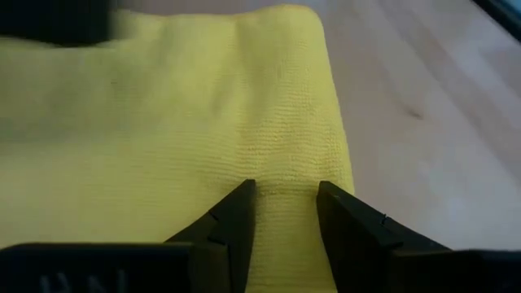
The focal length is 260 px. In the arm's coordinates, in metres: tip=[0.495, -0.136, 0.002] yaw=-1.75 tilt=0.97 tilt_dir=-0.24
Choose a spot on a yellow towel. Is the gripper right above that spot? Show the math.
Yellow towel: pixel (185, 109)
Spot straight below the gripper: (287, 194)
Error right in the image ≈ -0.048 m
Error up in the image ≈ 0.040 m
Image right, in the arm's axes = (cos(yaw), sin(yaw)) = (cos(-1.75), sin(-1.75)) = (-0.178, -0.984)
Image up, in the arm's axes = (-sin(yaw), cos(yaw)) = (0.984, -0.178)
Move = error right * image right + error up * image up = -0.048 * (-0.178, -0.984) + 0.040 * (0.984, -0.178) = (0.048, 0.040) m
Goal = tip + move = (0.495, -0.136) + (0.048, 0.040) = (0.543, -0.096) m
Distance to move = sqrt(0.048^2 + 0.040^2) = 0.062 m
Lined up (within 0.02 m)? 0.062 >= 0.02, so no
